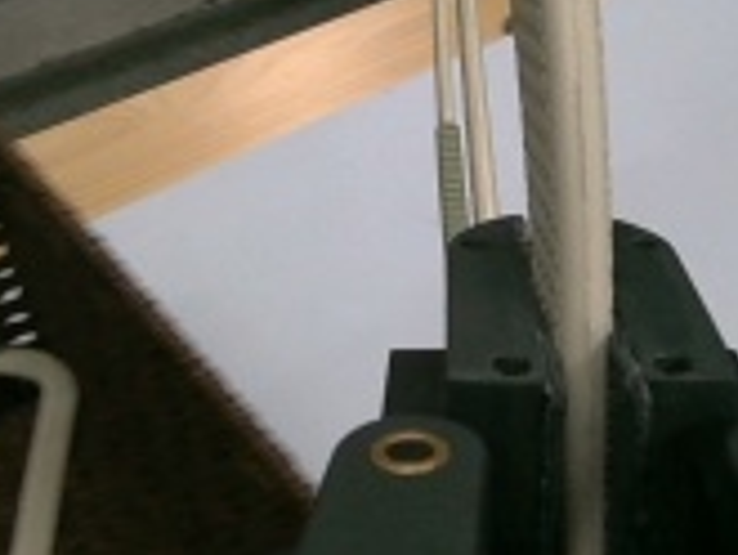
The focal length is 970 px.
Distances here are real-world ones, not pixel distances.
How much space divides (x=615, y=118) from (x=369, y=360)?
223 mm

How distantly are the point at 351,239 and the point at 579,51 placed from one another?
0.379m

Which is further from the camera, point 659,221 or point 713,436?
point 659,221

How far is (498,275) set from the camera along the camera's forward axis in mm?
98

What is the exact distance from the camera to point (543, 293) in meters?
0.092

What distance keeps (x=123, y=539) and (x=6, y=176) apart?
130 millimetres

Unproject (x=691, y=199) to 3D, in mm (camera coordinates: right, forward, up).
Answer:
(168, 493, 41)

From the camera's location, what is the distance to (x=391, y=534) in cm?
6.4

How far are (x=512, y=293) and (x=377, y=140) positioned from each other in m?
0.425

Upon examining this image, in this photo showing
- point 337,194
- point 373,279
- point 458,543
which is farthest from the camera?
point 337,194

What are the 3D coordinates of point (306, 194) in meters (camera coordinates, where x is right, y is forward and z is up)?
(-0.030, 0.482, 0.041)

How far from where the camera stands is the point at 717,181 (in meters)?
0.503

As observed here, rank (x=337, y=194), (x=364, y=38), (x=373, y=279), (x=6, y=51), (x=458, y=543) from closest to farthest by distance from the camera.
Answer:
1. (x=458, y=543)
2. (x=373, y=279)
3. (x=337, y=194)
4. (x=364, y=38)
5. (x=6, y=51)

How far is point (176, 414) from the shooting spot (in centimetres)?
28.4

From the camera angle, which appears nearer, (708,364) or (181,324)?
(708,364)

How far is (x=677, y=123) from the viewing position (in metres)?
0.536

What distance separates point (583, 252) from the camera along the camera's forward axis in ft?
0.283

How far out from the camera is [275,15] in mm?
1669

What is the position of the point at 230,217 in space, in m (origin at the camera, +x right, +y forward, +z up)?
(-0.065, 0.469, 0.029)

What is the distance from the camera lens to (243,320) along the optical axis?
42.7 centimetres

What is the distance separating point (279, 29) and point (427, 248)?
124.5 centimetres

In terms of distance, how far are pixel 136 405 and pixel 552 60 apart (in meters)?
0.258

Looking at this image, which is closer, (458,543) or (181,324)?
(458,543)
